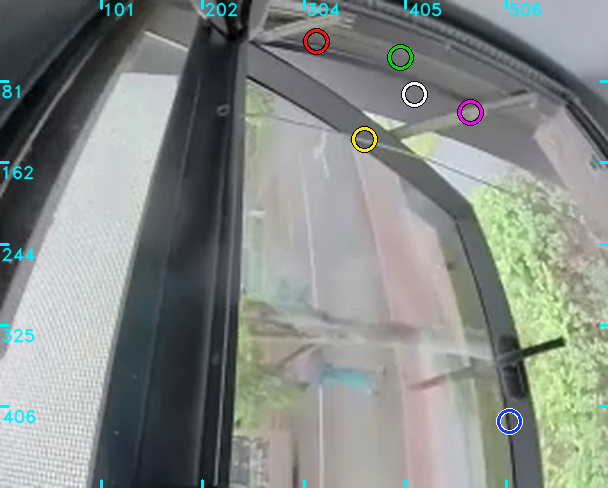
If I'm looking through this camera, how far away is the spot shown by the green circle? Approx. 0.587 metres
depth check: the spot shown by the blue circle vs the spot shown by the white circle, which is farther The spot shown by the white circle
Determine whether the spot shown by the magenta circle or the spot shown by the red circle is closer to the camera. The spot shown by the red circle
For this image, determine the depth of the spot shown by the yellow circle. Approx. 0.666 metres
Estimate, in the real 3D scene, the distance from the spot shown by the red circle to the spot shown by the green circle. Approx. 0.142 metres
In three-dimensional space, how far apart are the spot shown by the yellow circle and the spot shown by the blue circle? Approx. 0.554 metres
